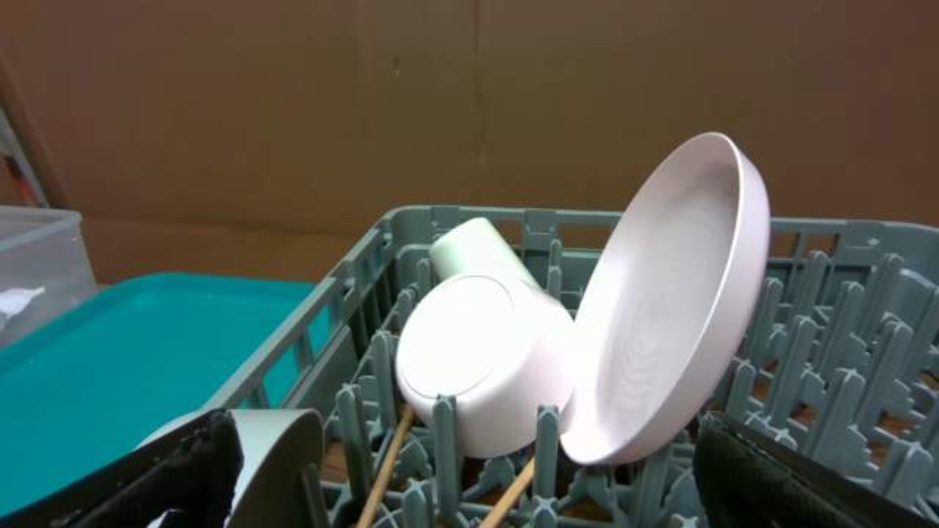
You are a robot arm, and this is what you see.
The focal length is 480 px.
how far the grey dish rack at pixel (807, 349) from gripper fingers
around 12.0 in

